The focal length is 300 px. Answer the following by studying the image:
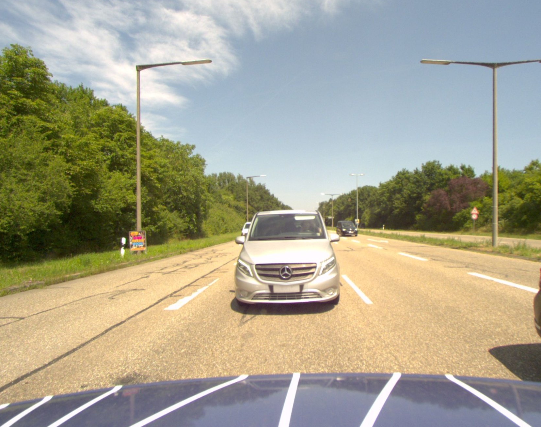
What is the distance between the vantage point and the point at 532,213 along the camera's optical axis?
2877 cm

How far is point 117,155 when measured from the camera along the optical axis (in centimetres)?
1999

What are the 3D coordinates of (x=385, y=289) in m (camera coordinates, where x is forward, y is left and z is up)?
(6.96, -2.85, -1.86)

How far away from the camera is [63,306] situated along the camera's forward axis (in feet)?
21.9

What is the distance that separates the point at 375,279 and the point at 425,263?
4.10m

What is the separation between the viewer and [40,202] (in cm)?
1246

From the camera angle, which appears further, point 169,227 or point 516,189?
point 516,189

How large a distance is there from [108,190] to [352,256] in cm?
1293

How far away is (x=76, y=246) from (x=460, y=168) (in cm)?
4969

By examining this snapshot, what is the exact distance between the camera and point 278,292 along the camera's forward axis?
4.68 m

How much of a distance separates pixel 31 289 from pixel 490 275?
492 inches

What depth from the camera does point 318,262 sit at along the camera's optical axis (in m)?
4.96

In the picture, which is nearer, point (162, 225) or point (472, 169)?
point (162, 225)

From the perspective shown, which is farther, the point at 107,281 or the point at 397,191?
the point at 397,191

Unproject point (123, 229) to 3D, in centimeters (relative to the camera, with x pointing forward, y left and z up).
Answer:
(2133, 985, -112)

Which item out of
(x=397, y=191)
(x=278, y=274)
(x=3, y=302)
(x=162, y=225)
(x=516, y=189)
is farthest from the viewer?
(x=397, y=191)

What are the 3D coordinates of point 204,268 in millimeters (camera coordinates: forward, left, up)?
(11533, 2450, -2123)

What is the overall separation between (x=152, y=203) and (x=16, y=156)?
34.3ft

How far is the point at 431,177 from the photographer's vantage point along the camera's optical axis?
5416 centimetres

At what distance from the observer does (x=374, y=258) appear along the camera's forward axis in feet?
42.2

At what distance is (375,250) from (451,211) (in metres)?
33.9

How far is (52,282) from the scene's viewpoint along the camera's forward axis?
27.5 feet

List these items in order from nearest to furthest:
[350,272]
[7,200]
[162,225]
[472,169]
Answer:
[350,272], [7,200], [162,225], [472,169]
